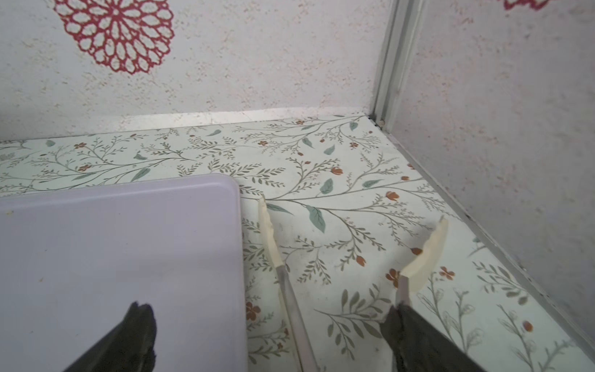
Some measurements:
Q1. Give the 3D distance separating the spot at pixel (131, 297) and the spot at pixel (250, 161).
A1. Approx. 0.209 metres

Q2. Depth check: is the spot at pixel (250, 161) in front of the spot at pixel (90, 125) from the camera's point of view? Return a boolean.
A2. True

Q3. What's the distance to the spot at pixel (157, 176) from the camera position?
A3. Approx. 0.317 metres

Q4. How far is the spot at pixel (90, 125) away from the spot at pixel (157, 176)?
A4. Approx. 0.253 metres

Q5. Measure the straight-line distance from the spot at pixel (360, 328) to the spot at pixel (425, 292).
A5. Approx. 0.065 metres

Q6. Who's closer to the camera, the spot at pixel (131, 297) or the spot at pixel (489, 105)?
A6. The spot at pixel (131, 297)

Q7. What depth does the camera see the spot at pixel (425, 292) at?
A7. Approx. 0.214 metres

